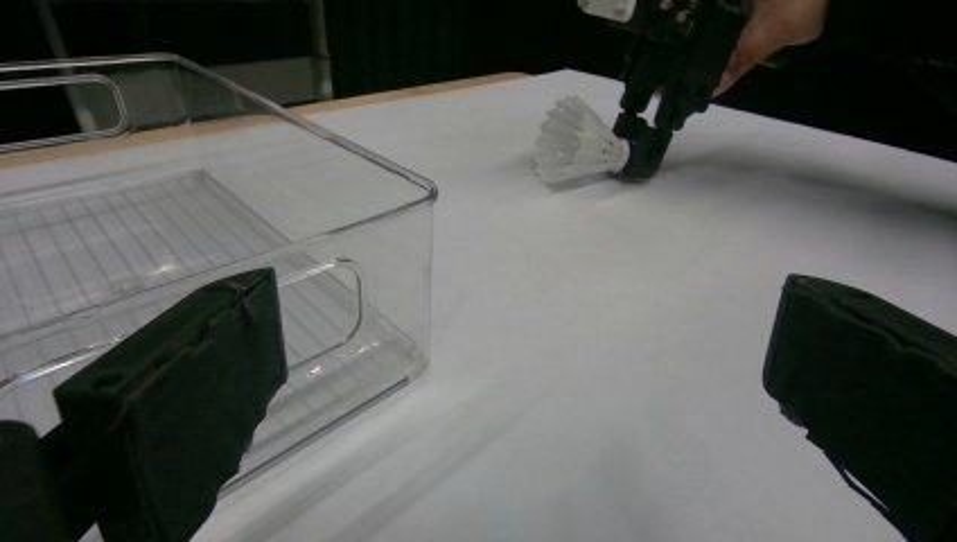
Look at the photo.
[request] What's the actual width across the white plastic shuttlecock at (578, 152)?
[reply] 6.6 cm
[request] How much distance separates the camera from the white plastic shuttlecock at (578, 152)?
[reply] 35.5 cm
